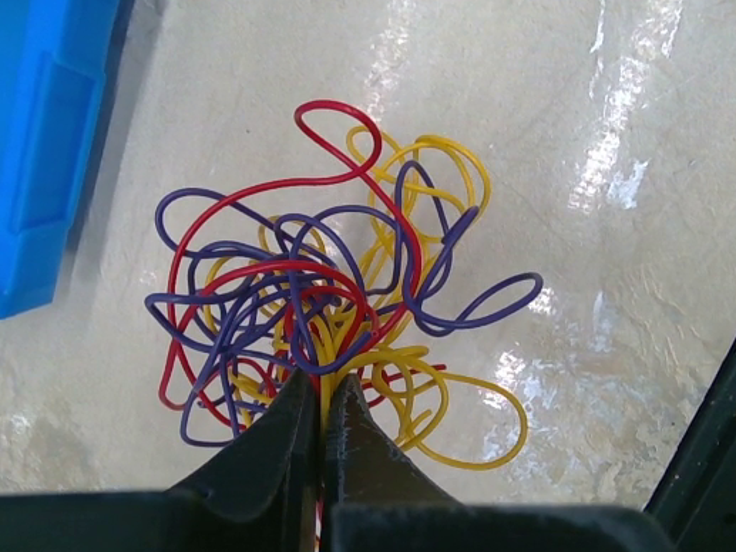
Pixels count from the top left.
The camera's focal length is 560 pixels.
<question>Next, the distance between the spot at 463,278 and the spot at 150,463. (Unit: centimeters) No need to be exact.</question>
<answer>20 cm</answer>
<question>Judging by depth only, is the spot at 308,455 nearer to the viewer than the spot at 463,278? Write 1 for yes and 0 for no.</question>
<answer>1</answer>
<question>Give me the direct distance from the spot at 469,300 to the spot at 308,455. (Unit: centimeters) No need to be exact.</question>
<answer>18 cm</answer>
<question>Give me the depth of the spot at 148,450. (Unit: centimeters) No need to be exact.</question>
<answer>30 cm</answer>
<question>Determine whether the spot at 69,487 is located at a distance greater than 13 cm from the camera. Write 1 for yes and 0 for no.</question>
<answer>1</answer>
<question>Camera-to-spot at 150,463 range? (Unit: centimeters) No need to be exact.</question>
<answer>30 cm</answer>
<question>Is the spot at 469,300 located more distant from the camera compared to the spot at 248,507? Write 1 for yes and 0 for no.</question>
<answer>1</answer>
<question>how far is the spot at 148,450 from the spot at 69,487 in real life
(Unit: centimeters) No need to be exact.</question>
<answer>6 cm</answer>
